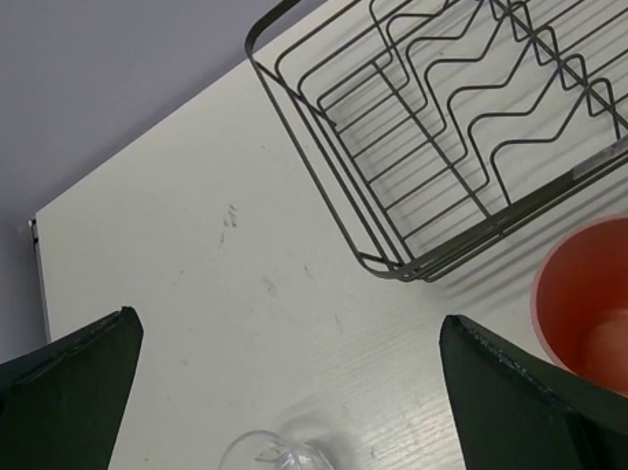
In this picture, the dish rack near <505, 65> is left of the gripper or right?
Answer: right
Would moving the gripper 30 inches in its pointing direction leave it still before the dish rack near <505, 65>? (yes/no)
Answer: no
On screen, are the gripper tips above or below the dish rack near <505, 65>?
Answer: below
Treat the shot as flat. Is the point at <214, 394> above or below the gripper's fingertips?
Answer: below
